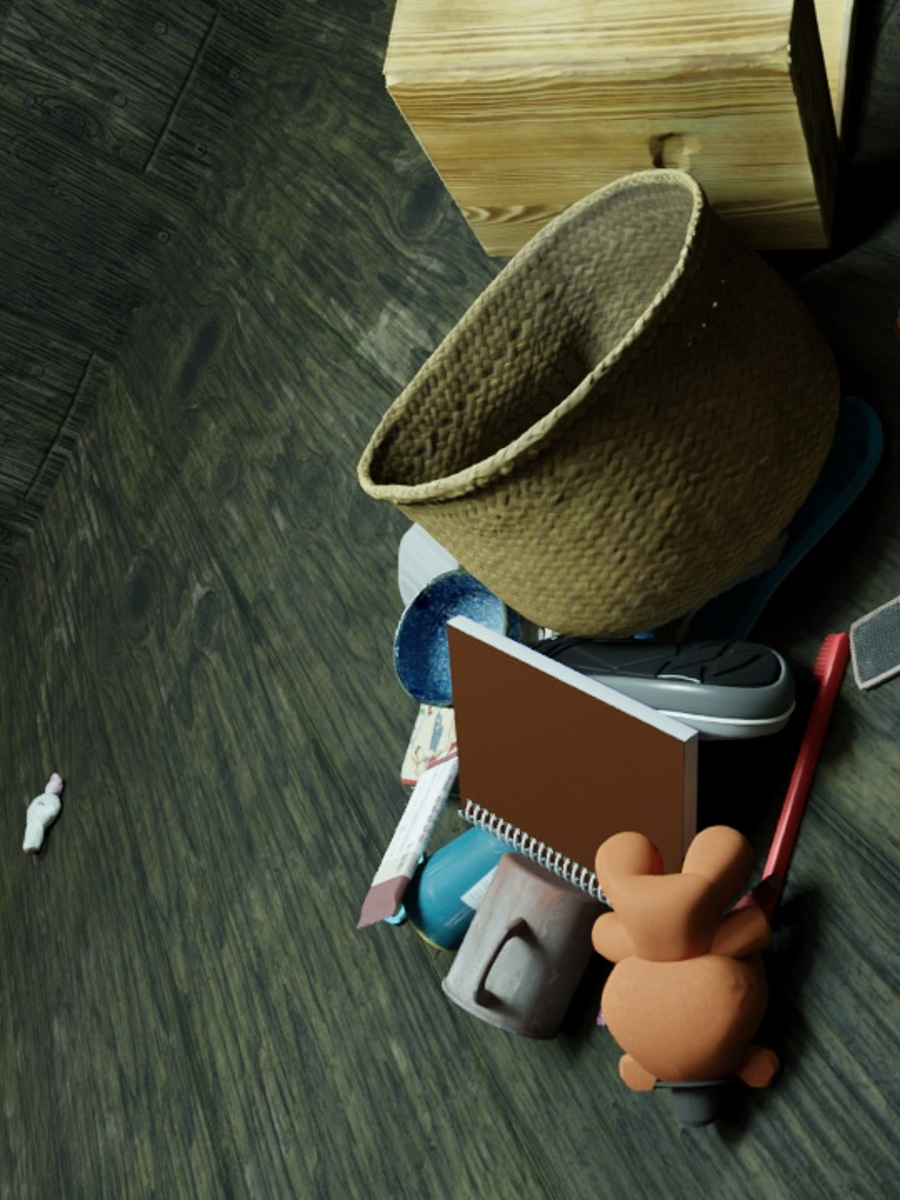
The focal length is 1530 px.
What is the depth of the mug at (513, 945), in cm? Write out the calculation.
Edge pixels: (559, 879), (491, 1025)
Physical size ≈ 11.2 cm
Apparent size = √((559 − 491)² + (1025 − 879)²) = 161 px
Distance = focal length × physical size / apparent size = 1530 × 11.2 / 161 = 106.4 cm
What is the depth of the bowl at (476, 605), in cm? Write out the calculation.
Edge pixels: (493, 593), (401, 686)
Physical size ≈ 10.6 cm
Apparent size = √((493 − 401)² + (686 − 593)²) = 131 px
Distance = focal length × physical size / apparent size = 1530 × 10.6 / 131 = 123.8 cm
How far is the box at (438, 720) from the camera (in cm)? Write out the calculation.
Edge pixels: (516, 614), (400, 782)
Physical size ≈ 17.5 cm
Apparent size = √((516 − 400)² + (782 − 614)²) = 204 px
Distance = focal length × physical size / apparent size = 1530 × 17.5 / 204 = 131.2 cm
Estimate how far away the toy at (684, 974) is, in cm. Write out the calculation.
Edge pixels: (703, 830), (703, 1088)
Physical size ≈ 15.5 cm
Apparent size = 1088 − 830 = 258 px
Distance = focal length × physical size / apparent size = 1530 × 15.5 / 258 = 91.9 cm
